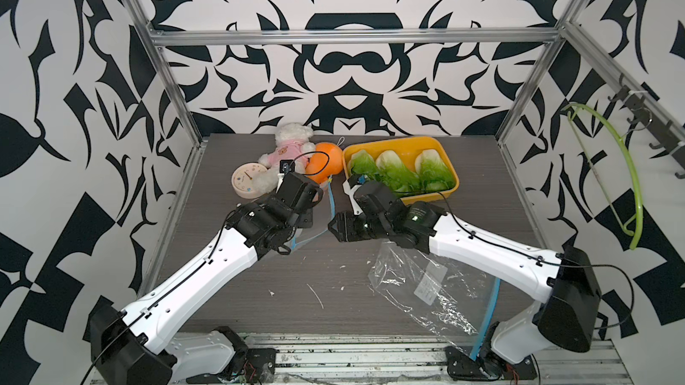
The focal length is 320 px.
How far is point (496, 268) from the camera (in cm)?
48.4
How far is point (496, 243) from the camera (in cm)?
49.5
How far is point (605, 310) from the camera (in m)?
0.805
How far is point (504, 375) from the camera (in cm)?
66.7
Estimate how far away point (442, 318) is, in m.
0.821
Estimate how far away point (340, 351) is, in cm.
78.5
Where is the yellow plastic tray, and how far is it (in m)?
(416, 166), 1.082 m
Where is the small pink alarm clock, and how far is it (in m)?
(242, 185), 1.051 m
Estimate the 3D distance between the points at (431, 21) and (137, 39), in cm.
85.2
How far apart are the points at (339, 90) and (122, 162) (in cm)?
68.1
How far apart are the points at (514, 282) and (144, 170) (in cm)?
96.4
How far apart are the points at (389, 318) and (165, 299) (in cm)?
58.6
